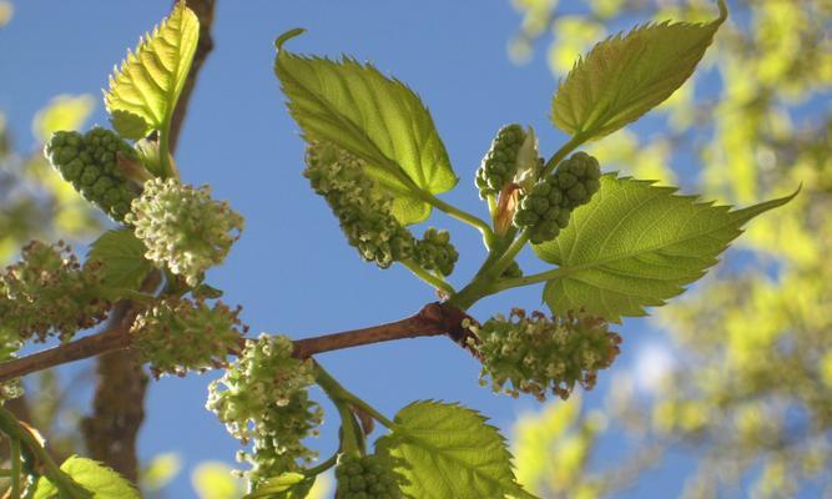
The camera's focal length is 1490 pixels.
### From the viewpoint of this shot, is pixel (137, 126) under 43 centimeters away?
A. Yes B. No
A.

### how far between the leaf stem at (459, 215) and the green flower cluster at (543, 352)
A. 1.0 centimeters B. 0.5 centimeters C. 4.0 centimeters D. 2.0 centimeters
C.

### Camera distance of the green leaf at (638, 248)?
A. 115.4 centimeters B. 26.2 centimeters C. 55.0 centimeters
B.

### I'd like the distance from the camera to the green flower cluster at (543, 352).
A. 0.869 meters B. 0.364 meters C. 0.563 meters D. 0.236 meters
D.

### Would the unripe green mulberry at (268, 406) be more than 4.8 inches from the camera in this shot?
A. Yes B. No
A.

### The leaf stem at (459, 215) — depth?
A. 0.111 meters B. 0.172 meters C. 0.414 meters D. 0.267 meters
D.

